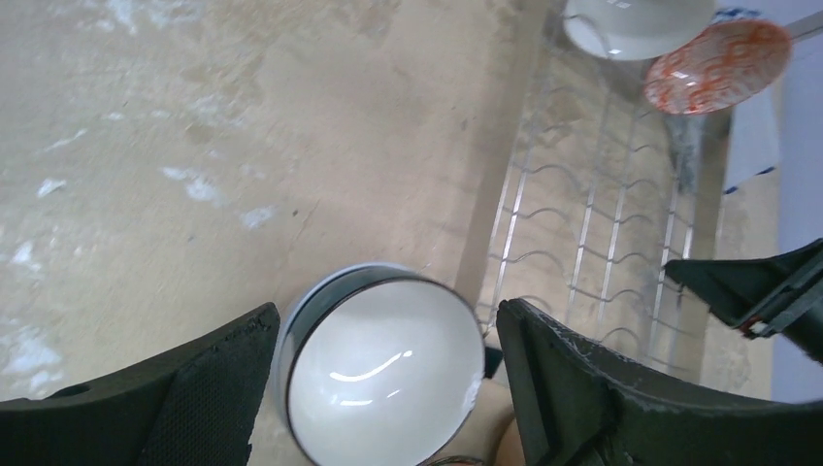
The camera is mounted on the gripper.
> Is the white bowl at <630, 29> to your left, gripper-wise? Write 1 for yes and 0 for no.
0
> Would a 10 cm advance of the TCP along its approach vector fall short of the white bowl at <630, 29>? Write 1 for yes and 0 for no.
1
